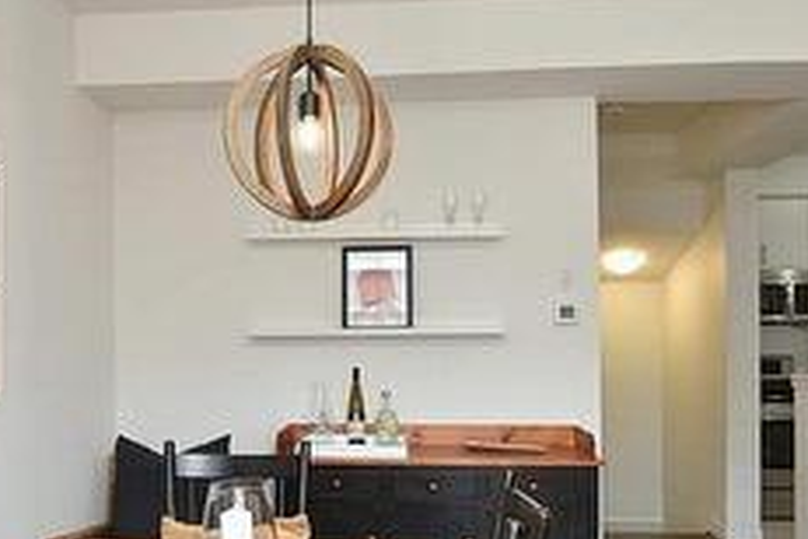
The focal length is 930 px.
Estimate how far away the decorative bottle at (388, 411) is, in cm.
404.9
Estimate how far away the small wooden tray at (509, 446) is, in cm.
404.5
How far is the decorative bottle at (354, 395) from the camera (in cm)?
411.7
